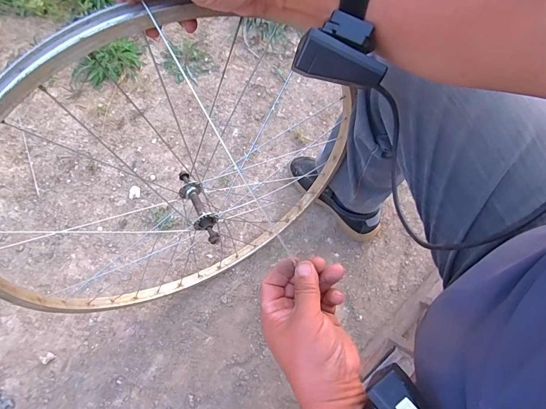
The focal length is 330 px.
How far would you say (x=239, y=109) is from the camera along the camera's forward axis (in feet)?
3.050

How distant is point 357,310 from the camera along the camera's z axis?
738 millimetres

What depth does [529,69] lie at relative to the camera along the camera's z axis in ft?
0.789

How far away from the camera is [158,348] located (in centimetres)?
69.6

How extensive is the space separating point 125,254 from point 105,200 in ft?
0.523

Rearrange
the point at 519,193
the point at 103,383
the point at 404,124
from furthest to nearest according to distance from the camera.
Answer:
the point at 103,383 > the point at 404,124 > the point at 519,193

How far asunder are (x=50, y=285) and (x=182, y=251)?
0.311 m

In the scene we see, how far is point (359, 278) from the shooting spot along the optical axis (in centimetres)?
76.0

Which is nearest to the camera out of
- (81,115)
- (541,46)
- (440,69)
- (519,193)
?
(541,46)

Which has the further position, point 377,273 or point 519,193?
point 377,273

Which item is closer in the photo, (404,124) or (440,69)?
(440,69)

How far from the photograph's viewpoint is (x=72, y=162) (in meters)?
0.852

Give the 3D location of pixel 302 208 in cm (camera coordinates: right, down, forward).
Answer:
(6.5, 0.9, 73.6)

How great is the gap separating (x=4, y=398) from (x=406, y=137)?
901 mm

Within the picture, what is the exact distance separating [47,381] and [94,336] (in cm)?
12.3

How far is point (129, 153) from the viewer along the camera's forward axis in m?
0.874

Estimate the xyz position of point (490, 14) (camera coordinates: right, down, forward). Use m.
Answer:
(0.140, -0.123, 0.228)

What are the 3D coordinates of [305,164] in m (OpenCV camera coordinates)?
(0.077, -0.096, 0.815)

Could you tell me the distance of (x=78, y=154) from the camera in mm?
860

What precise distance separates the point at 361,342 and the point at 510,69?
2.019 ft

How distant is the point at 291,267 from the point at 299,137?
0.612 m

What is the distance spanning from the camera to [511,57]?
0.239 m

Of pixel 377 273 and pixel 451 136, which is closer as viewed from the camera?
pixel 451 136
